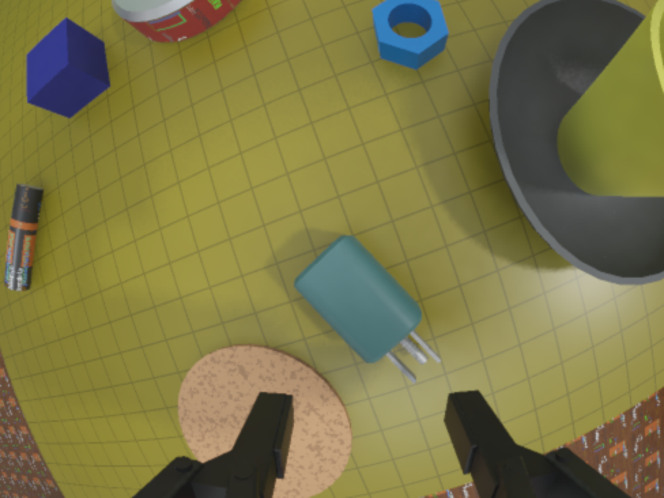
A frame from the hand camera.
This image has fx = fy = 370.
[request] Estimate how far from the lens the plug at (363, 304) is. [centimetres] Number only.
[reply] 13.3
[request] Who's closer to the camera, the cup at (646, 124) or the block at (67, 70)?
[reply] cup
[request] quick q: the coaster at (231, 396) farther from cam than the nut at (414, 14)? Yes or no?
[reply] yes
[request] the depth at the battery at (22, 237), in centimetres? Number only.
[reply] 18.3
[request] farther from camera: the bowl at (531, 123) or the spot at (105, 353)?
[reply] spot at (105, 353)
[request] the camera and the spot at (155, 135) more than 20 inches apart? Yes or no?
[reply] no
